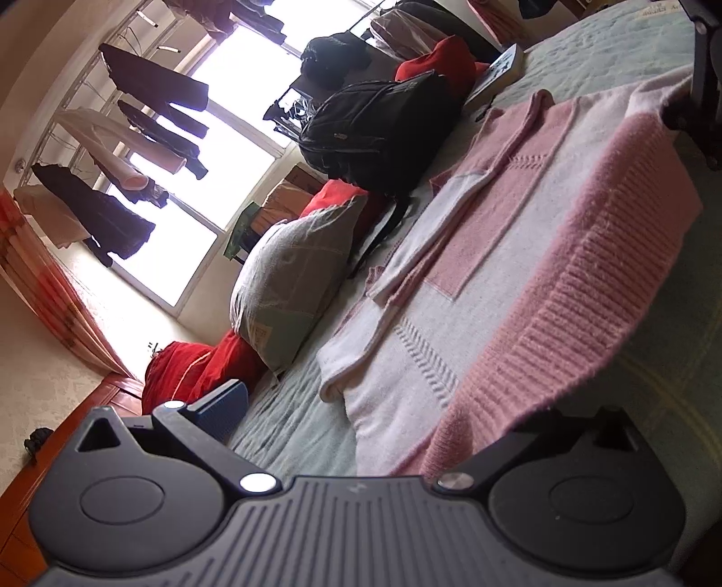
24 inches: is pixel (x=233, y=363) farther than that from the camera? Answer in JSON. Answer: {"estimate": true}
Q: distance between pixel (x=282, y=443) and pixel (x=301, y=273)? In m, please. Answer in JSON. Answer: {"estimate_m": 0.406}
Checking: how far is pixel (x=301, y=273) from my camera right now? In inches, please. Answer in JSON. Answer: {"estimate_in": 29.6}
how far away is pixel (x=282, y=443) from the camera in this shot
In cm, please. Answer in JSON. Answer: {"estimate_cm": 45.0}
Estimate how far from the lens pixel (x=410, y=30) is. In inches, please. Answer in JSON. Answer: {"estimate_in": 59.8}
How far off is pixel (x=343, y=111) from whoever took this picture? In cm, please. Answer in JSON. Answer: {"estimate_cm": 75.2}
